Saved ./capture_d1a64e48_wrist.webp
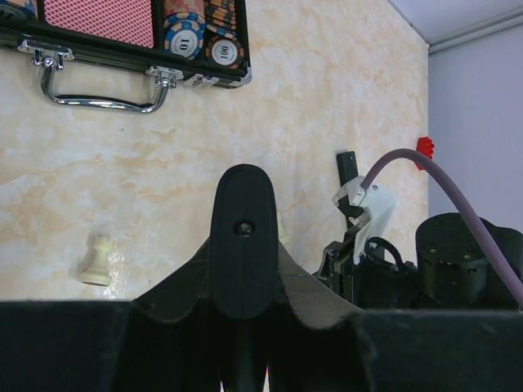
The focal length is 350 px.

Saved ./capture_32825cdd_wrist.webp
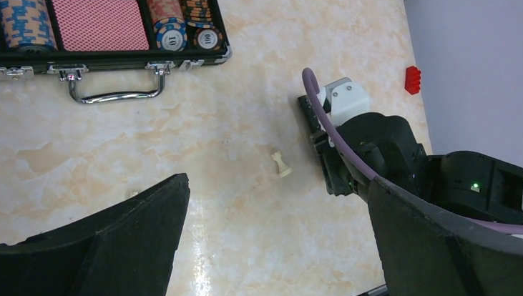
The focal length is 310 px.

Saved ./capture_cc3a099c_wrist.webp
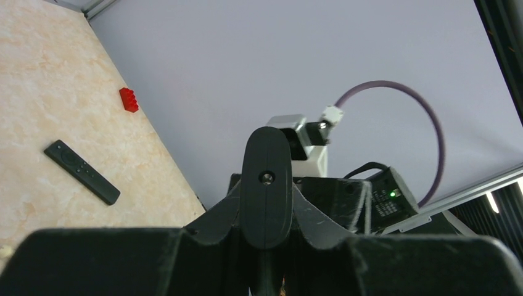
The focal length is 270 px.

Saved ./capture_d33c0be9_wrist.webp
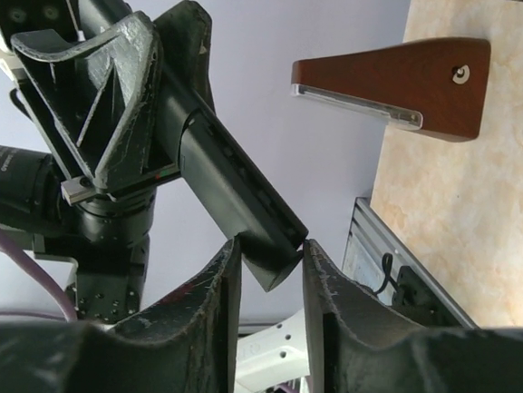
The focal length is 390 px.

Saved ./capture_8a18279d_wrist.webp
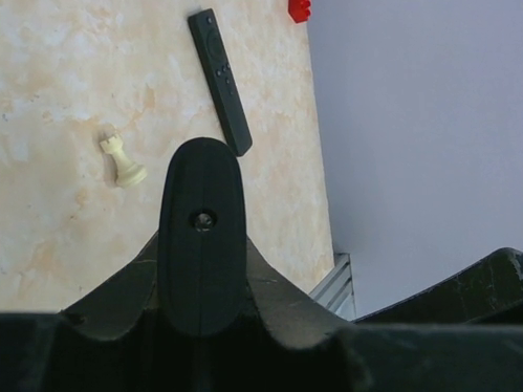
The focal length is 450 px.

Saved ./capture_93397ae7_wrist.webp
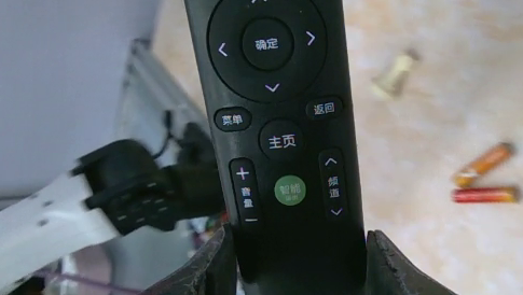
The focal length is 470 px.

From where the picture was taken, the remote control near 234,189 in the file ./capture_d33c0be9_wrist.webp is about 14.0 cm away.
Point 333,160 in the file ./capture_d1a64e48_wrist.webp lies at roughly 53.8 cm from the camera.
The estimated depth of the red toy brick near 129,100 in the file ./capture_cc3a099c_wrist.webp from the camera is 71.9 cm.
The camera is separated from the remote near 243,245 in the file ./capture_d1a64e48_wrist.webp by 8.1 cm.
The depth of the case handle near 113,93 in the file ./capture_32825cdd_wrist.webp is 36.0 cm.
